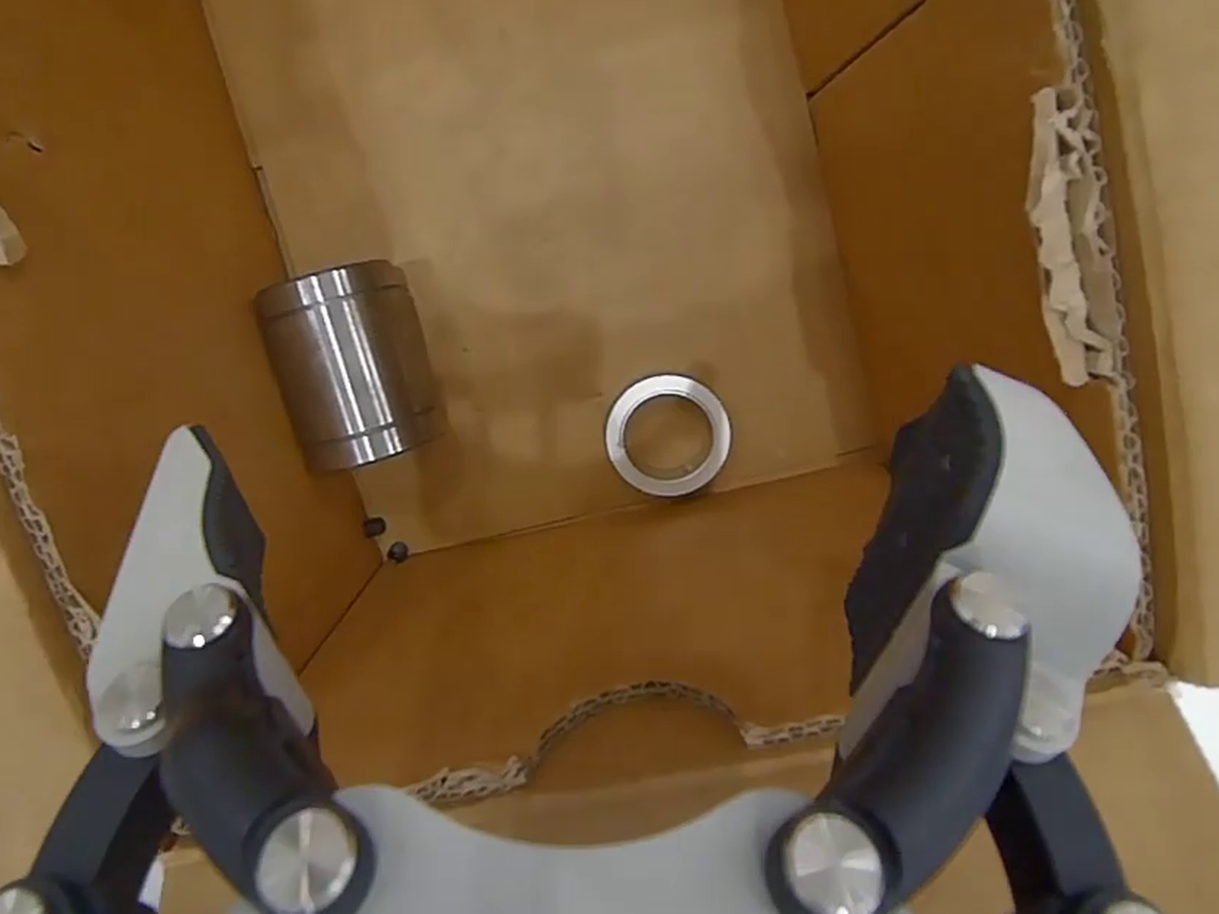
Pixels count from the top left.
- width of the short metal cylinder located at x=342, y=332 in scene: 5.3 centimeters
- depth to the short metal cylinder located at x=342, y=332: 24.2 centimeters
